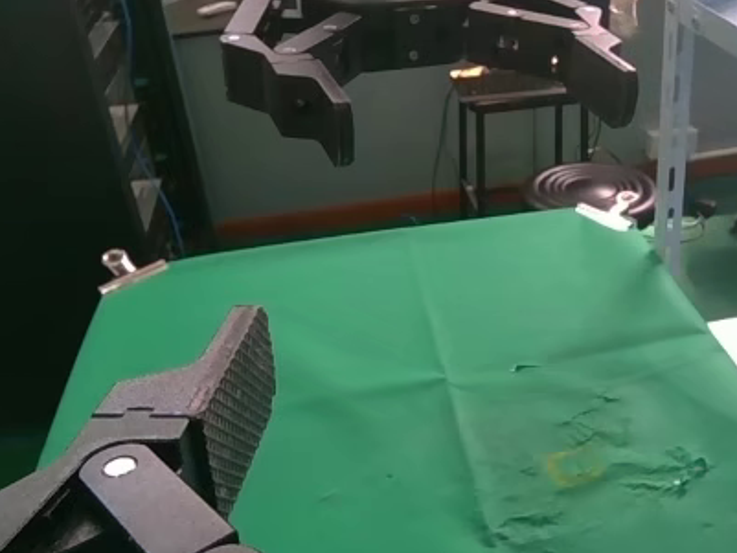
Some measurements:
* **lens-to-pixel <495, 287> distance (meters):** 0.85
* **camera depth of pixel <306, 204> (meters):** 2.88
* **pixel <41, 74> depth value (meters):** 1.85
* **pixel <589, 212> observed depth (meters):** 0.96
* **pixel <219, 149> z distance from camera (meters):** 2.77
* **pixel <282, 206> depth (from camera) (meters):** 2.89
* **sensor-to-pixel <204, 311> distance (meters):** 0.89
